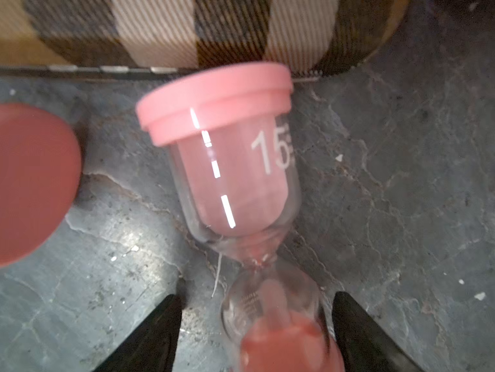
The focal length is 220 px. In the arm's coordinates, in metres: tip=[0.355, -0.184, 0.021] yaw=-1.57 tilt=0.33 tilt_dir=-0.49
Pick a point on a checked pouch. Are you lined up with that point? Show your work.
Checked pouch: pixel (216, 30)
Going straight down, the gripper lands at: (255, 300)
Error right in the image: about -0.014 m
Error up in the image: about 0.091 m
Image right, in the arm's axes = (cos(yaw), sin(yaw)) = (cos(-1.57), sin(-1.57)) = (0.001, -1.000)
Image up, in the arm's axes = (-sin(yaw), cos(yaw)) = (1.000, 0.001)
Move = error right * image right + error up * image up = -0.014 * (0.001, -1.000) + 0.091 * (1.000, 0.001) = (0.091, 0.014) m
New position = tip + move = (0.355, -0.184) + (0.091, 0.014) = (0.446, -0.170) m
Distance to move = sqrt(0.091^2 + 0.014^2) = 0.092 m
Lined up (within 0.02 m)? 0.092 >= 0.02, so no
